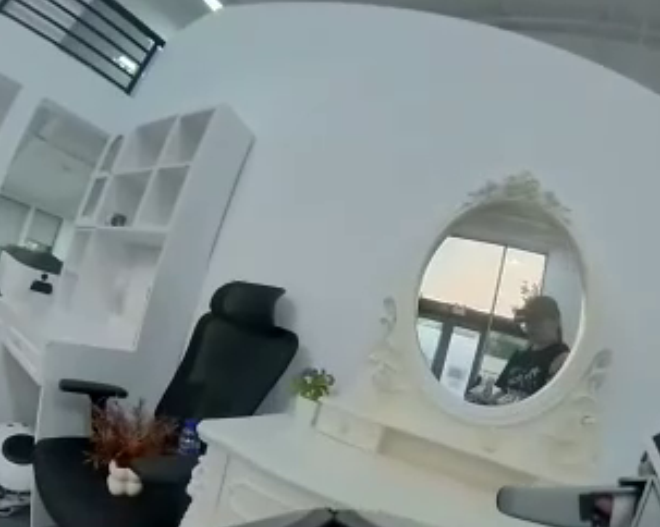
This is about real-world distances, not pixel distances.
How distant is point (147, 375) from point (249, 340)?
=> 509 mm
How far back from the lens is point (462, 395)?
=> 778 mm
Can you tell how far point (249, 340) is from the camera?
=> 1085 mm
What's the range from the camera to point (44, 264)?
=> 1833 mm
